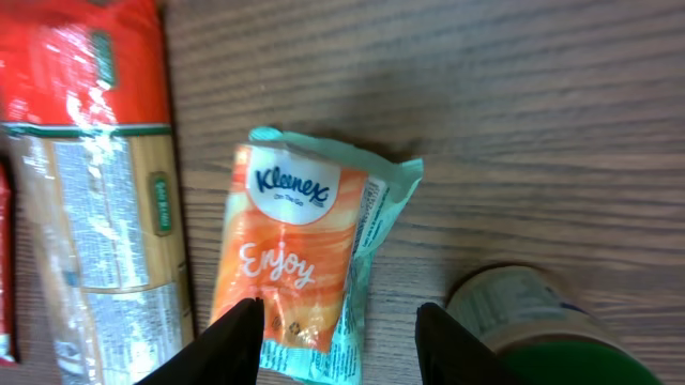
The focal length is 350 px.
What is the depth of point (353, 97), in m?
0.167
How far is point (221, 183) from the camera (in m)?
0.189
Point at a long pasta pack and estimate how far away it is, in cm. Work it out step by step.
Pixel: (84, 107)
Edges: (24, 196), (176, 180)
Span in the image = √((176 - 24)² + (196 - 180)²) = 153 px
True span ≈ 7.3 cm
Distance from the camera = focal length × true span / span in the image = 350 × 7.3 / 153 = 16.7 cm
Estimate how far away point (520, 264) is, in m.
0.170
